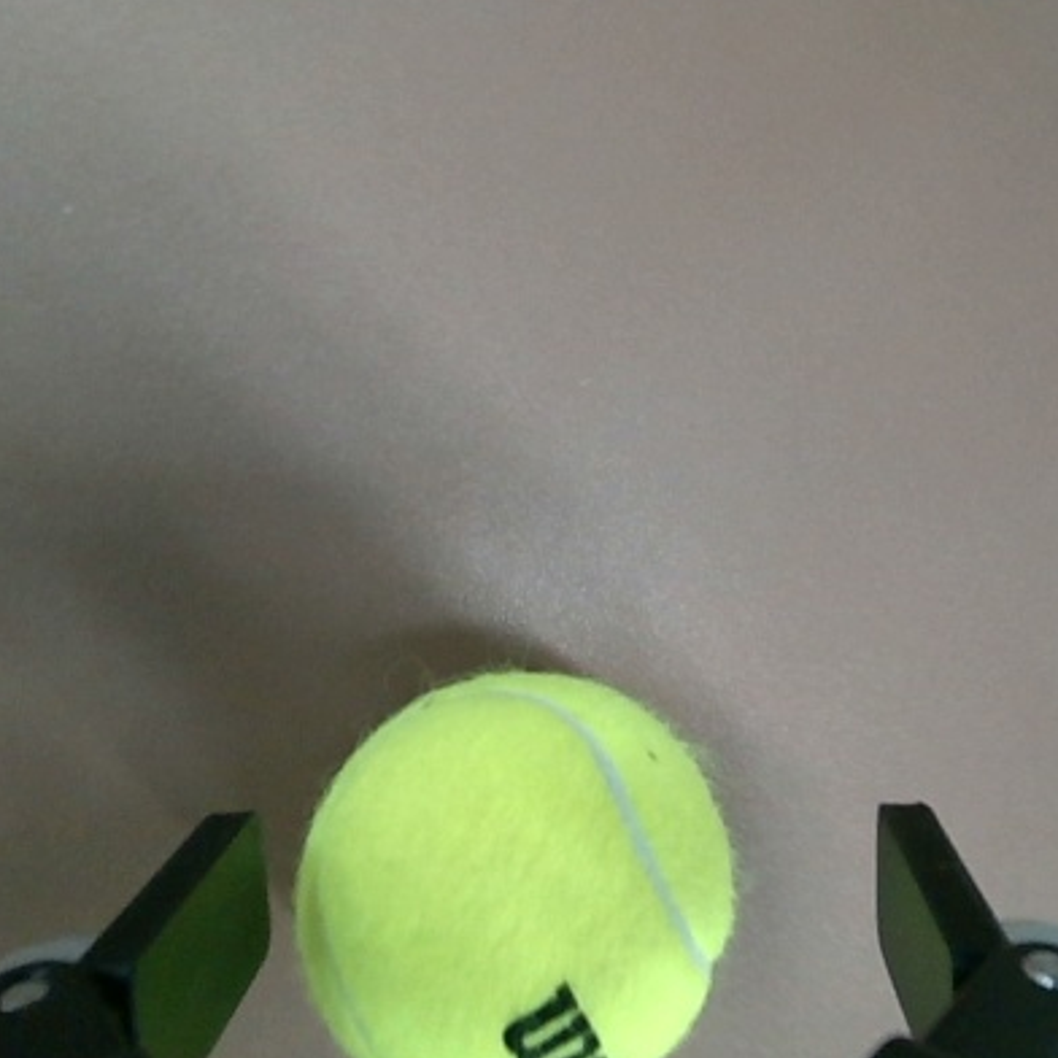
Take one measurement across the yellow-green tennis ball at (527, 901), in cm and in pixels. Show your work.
Physical span ~ 6.1 cm
Endpoints: (295, 901), (735, 901)
Apparent span = 735 - 295 = 440 px
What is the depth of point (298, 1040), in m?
0.18
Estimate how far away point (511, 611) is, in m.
0.19
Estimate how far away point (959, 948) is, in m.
0.12
